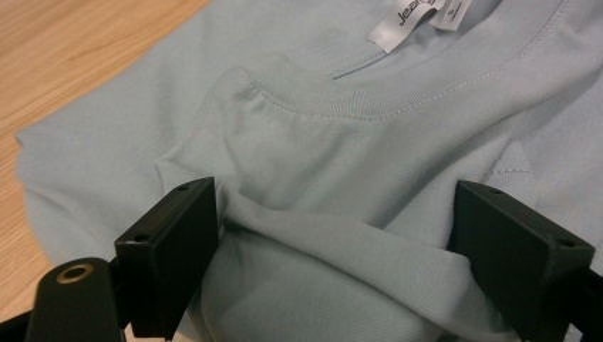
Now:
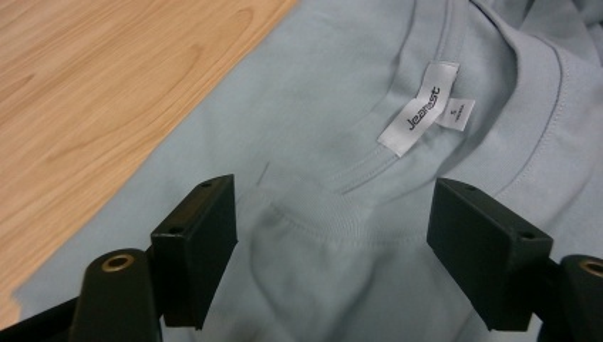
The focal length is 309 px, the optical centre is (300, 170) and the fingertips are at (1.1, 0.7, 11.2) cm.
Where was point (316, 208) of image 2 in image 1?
[293, 88]
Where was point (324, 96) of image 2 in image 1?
[320, 1]
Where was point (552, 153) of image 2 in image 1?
[550, 46]
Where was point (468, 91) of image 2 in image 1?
out of view
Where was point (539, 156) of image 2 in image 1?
[535, 46]
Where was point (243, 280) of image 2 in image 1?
[217, 146]
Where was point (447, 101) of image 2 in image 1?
[446, 2]
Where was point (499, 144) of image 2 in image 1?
[496, 28]
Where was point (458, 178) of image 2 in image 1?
[443, 60]
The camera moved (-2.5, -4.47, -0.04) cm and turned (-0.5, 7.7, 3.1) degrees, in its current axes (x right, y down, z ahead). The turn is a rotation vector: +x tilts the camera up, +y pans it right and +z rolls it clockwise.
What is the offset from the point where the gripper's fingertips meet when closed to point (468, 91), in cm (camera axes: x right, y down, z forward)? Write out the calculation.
Same point in image 1: out of view, so can't triangulate
Estimated depth: about 14.3 cm
Right of the camera = (x - centre x) * depth / focal length = (468 - 300) * 14.3 / 309 = 7.8 cm
Down from the camera = (y - centre y) * depth / focal length = (91 - 170) * 14.3 / 309 = -3.7 cm
Offset = (right, down, depth) - fingertips = (7.8, -3.7, 14.3) - (1.1, 0.7, 11.2) = (6.7, -4.4, 3.1) cm
Between the fingers? no
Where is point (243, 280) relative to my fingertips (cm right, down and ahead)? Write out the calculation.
Same point in image 1: (217, 146)
Lens distortion: small
With the camera's turn undone = (217, 146) rotated by (0.5, -7.7, -3.1) degrees = (169, 148)
Shift in y = 148 - 280 = -132 px
Pixels from centre = 148 - 170 = -22 px
Depth = (focal length * move down - pixels from centre * move ahead) / shift = (309 * (-4.47) - (-22) * (-0.04)) / (-132) = (-1381.23 - 0.88) / (-132) = -1382.11 / (-132) = 10.5 cm
Right of the camera = (x - centre x) * depth / focal length = (243 - 300) * 10.5 / 309 = -1.9 cm
Down from the camera = (y - centre y) * depth / focal length = (280 - 170) * 10.5 / 309 = 3.7 cm
Offset = (right, down, depth) - fingertips = (-1.9, 3.7, 10.5) - (1.1, 0.7, 11.2) = (-3.0, 3.0, -0.7) cm
Between the fingers? no
